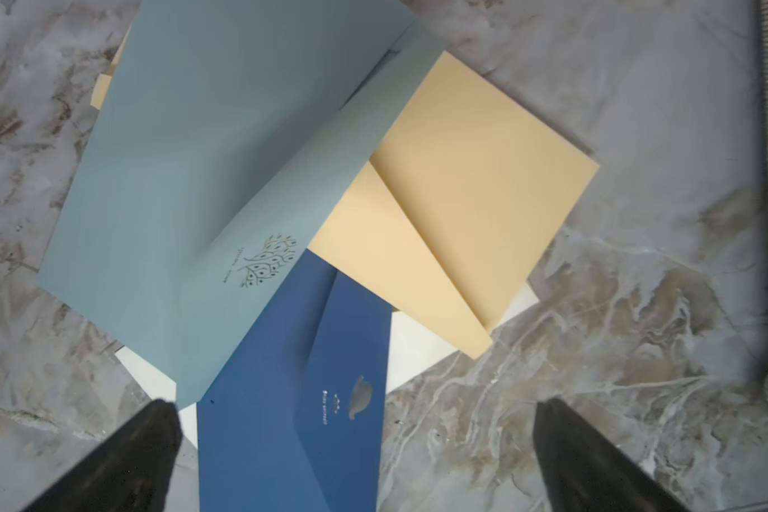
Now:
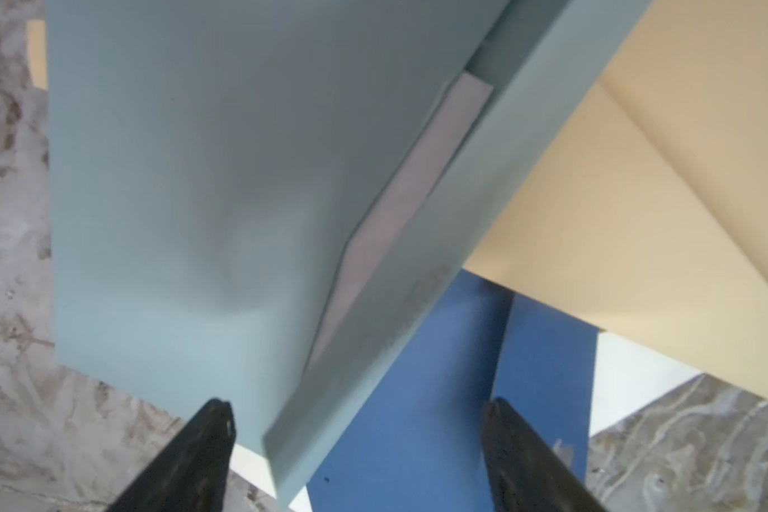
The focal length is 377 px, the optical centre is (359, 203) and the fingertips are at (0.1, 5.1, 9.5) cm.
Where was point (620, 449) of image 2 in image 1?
[411, 406]
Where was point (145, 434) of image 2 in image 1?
[84, 353]
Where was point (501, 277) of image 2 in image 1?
[329, 259]
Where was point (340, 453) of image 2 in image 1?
[225, 379]
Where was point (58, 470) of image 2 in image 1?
[2, 378]
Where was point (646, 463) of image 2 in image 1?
[428, 419]
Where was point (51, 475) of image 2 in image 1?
out of view
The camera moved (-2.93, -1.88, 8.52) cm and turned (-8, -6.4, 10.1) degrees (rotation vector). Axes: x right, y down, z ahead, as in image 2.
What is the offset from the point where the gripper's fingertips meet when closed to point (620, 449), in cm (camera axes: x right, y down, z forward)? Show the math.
Match in image 1: (411, 406)
Lens distortion: small
Without the rotation = (411, 406) rotated by (8, 6.4, -10.1) degrees = (480, 332)
Parallax in x = 480 - 620 = -140 px
Pixels from centre = 480 - 359 = 121 px
Depth = (focal length * move right - pixels from centre * move ahead) / parallax = (377 * (-2.93) - 121 * 8.52) / (-140) = (-1104.61 - 1030.92) / (-140) = -2135.53 / (-140) = 15.3 cm
Right of the camera: about 10.7 cm
Down from the camera: about 9.4 cm
From the fingertips = (right, down, depth) - fingertips = (10.7, 9.4, 15.3) - (0.1, 5.1, 9.5) = (10.6, 4.3, 5.8) cm
Between the fingers? no
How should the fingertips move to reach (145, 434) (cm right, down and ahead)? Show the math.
Match in image 1: (84, 353)
Lens distortion: small
Without the rotation = (84, 353) rotated by (8, 6.4, -10.1) degrees = (177, 324)
Parallax in y = 324 - 434 = -110 px
Pixels from centre = 324 - 203 = 121 px
Depth = (focal length * move down - pixels from centre * move ahead) / parallax = (377 * (-1.88) - 121 * 8.52) / (-110) = (-708.76 - 1030.92) / (-110) = -1739.68 / (-110) = 15.8 cm
Right of the camera: about -9.0 cm
Down from the camera: about 9.0 cm
From the fingertips = (right, down, depth) - fingertips = (-9.0, 9.0, 15.8) - (0.1, 5.1, 9.5) = (-9.1, 3.9, 6.3) cm
Between the fingers? no
